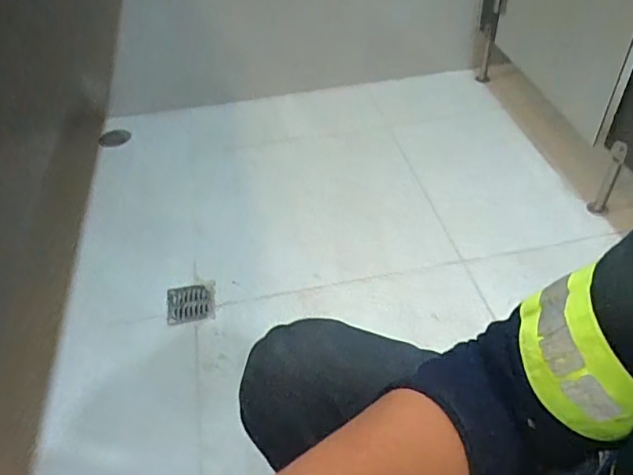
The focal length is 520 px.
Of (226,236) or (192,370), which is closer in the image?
(192,370)

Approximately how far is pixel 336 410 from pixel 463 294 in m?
0.751

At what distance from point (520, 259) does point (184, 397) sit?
2.499 feet

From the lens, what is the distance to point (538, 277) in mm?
1124

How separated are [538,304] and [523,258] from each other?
90.1 centimetres

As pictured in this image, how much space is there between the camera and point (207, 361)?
3.347ft

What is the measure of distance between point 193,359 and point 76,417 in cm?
22.6

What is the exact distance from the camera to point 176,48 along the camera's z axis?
4.760ft

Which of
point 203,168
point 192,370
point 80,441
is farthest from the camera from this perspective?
point 203,168

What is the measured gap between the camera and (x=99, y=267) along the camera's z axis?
1261mm

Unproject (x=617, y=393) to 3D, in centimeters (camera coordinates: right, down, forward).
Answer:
(14.4, 7.4, 24.8)

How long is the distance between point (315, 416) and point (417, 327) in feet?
2.291

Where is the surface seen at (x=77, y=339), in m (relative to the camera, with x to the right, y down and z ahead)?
(-0.490, 0.208, 1.061)

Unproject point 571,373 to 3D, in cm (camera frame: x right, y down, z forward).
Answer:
(12.8, 6.8, 26.0)

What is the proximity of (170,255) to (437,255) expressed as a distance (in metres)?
0.699

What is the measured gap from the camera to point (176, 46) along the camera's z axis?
1.440 meters

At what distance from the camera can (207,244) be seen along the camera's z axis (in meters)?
1.313

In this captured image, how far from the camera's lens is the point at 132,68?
1.569m

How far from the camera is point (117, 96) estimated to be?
5.670 feet

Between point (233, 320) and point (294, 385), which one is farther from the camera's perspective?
point (233, 320)

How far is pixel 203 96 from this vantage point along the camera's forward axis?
1575 mm

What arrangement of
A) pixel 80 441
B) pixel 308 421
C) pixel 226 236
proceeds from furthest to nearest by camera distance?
pixel 226 236, pixel 80 441, pixel 308 421

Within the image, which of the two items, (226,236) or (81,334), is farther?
(226,236)
